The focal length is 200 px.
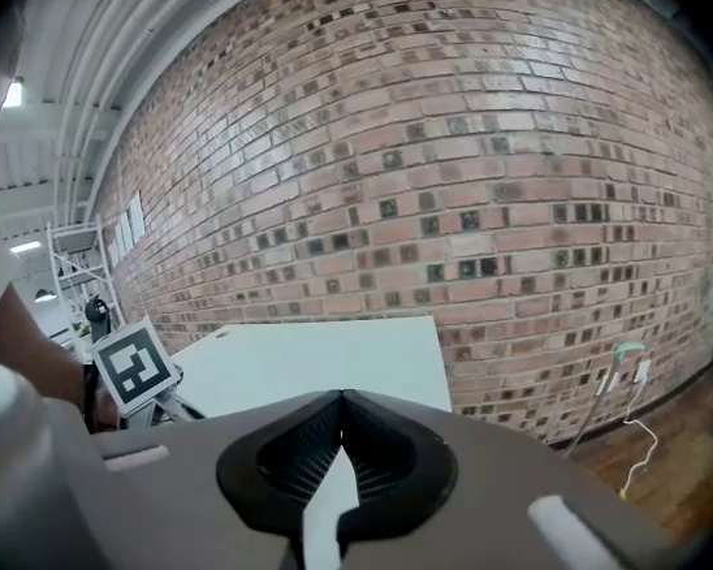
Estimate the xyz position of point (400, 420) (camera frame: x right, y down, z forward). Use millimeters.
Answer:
(19, 56, 70)

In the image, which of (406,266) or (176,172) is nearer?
(406,266)

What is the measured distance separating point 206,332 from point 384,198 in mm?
1009

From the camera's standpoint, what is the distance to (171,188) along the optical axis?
0.658 meters

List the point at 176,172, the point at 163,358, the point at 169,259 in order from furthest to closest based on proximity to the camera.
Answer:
the point at 169,259 → the point at 176,172 → the point at 163,358

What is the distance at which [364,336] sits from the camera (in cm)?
46.3

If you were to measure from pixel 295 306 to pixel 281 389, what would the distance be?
35.3 cm

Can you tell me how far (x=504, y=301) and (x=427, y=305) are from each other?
8.27 inches

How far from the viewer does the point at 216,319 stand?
764 mm

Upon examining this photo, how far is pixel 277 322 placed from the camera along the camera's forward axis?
2.185ft

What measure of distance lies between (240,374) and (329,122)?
0.682m

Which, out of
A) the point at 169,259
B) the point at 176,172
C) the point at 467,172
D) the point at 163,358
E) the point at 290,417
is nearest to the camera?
the point at 290,417

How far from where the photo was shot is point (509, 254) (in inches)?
16.95

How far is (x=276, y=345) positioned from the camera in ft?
1.598

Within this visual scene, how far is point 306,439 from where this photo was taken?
6.8 centimetres

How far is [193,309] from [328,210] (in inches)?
34.05

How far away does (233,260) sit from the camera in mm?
652

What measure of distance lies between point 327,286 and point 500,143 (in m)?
0.610

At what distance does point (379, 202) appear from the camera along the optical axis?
48.5cm

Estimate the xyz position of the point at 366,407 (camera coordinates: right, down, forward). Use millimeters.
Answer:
(5, 57, 82)

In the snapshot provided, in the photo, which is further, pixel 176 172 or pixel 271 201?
pixel 176 172

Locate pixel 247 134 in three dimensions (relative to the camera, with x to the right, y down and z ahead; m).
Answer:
(-0.355, -0.514, 0.514)

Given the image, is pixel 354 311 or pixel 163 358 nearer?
pixel 163 358
